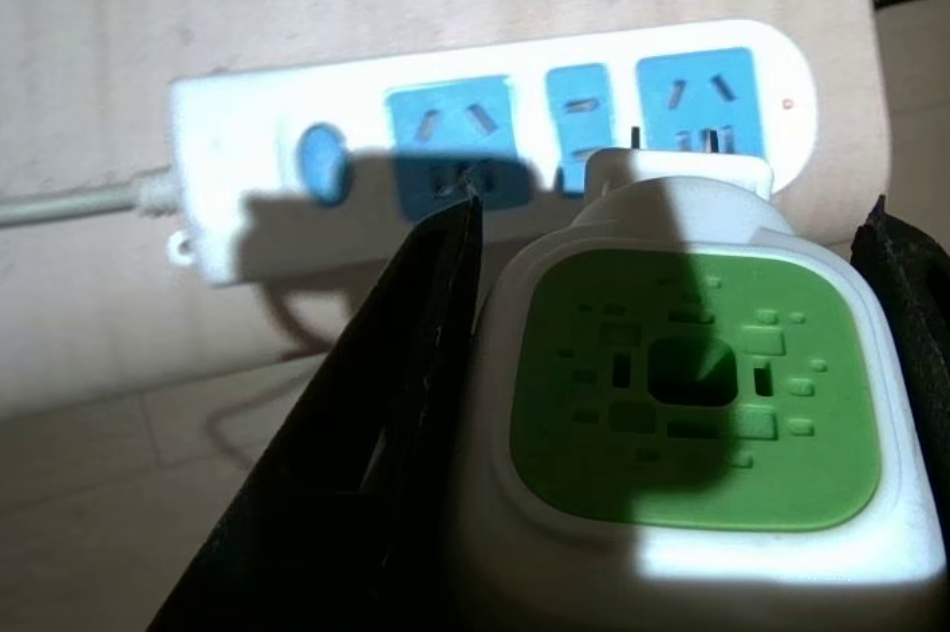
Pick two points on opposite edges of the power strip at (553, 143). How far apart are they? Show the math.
Physical size ≈ 16.9 cm
Edge pixels: (180, 183), (816, 115)
Apparent size = √((816 - 180)² + (183 - 115)²) = 640 px
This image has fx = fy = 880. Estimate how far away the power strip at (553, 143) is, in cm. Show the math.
Distance from the camera = focal length · physical size / apparent size = 880 · 16.9 / 640 = 23.2 cm
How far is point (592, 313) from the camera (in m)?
0.089
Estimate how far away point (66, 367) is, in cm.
24.3
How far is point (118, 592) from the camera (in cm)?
94.7
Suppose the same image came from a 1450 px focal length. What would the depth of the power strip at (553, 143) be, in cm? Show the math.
Distance from the camera = focal length · physical size / apparent size = 1450 · 16.9 / 640 = 38.3 cm
